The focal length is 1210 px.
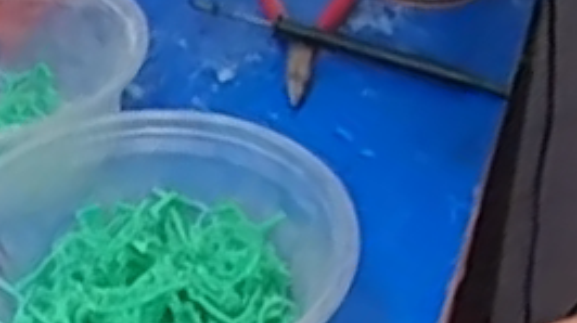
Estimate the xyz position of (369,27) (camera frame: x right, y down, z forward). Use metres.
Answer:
(0.041, -0.068, 0.611)

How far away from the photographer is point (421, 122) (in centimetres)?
54.4

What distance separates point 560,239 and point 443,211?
25.25 inches

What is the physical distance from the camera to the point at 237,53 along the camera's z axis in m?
0.591

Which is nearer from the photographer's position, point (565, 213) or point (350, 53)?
point (350, 53)

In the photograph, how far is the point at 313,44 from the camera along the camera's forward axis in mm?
580

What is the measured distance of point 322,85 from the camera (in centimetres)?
57.5

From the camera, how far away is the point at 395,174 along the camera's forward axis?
0.515 m

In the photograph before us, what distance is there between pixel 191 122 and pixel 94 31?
0.116 m

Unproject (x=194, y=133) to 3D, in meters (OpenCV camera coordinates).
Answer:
(-0.035, -0.010, 0.445)

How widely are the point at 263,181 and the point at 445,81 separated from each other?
0.526ft

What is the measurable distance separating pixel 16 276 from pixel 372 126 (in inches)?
7.48

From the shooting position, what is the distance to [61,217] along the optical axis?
1.490ft

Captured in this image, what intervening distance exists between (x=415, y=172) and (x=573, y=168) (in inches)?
22.48

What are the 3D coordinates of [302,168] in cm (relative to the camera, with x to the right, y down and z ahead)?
(0.5, 0.2, 42.9)

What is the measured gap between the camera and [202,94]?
574mm

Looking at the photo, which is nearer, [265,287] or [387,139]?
[265,287]

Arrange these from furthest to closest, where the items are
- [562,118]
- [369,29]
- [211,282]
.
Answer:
[562,118] → [369,29] → [211,282]

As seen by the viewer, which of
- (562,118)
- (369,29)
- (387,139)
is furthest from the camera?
(562,118)

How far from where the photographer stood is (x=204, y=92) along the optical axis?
57.3cm

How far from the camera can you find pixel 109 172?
451 mm

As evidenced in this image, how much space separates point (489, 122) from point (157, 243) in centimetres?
18.5
